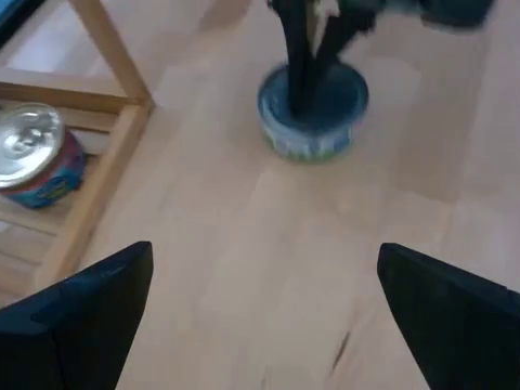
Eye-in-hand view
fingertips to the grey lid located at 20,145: 25.3 cm
